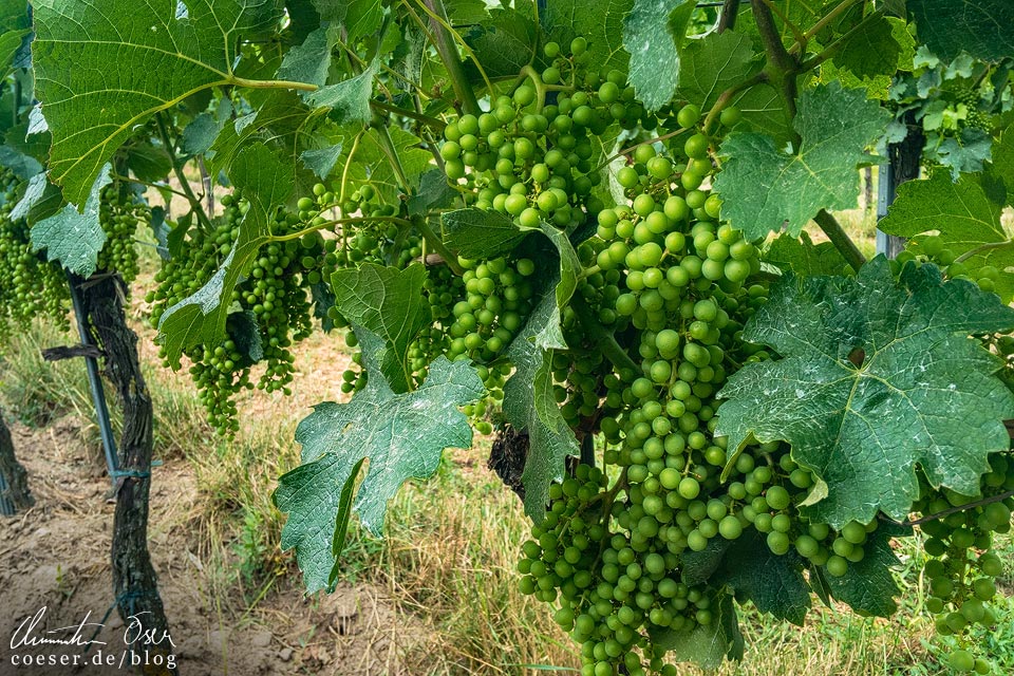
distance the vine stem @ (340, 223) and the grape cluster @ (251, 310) 239 mm.
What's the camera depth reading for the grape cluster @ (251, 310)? 991 mm.
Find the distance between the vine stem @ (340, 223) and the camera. 789 mm.
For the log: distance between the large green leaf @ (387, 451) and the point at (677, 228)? 225 mm.
